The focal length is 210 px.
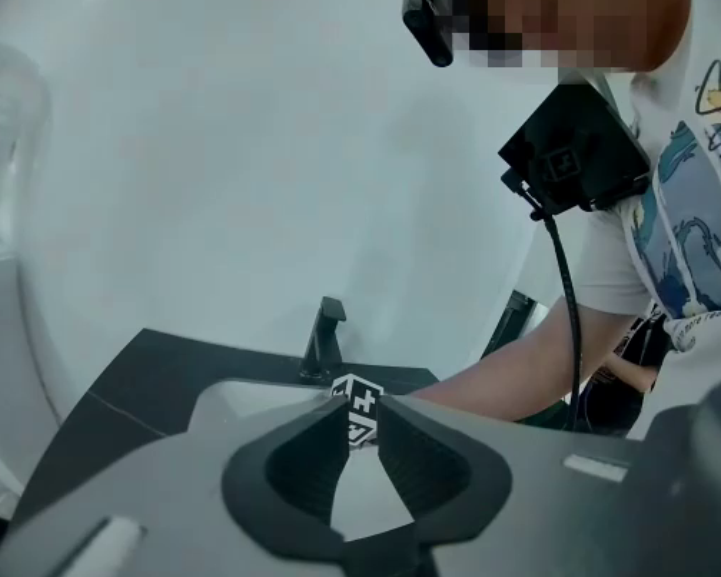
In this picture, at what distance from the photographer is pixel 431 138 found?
45.3 cm

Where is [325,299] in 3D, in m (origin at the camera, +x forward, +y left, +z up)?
(0.448, 0.073, -0.024)

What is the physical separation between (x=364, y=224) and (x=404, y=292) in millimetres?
208

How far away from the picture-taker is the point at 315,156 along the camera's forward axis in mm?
394

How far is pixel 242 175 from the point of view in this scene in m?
0.361

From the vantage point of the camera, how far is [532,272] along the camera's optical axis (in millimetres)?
1149

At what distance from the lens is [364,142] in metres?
0.413

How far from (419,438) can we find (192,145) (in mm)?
530

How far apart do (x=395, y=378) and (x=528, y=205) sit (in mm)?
746

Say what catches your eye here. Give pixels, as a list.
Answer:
- black box (577, 153)

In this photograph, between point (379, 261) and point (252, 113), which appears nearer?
point (252, 113)

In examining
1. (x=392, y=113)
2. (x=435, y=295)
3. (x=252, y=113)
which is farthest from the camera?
(x=435, y=295)

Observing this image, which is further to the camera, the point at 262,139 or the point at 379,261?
the point at 379,261

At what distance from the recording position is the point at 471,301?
25.89 inches

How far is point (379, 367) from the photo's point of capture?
0.594 m

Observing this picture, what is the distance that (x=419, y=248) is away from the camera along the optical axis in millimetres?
534

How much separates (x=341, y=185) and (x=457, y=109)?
38.8cm

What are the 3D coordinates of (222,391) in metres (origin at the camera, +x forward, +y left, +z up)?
(0.354, 0.268, -0.198)
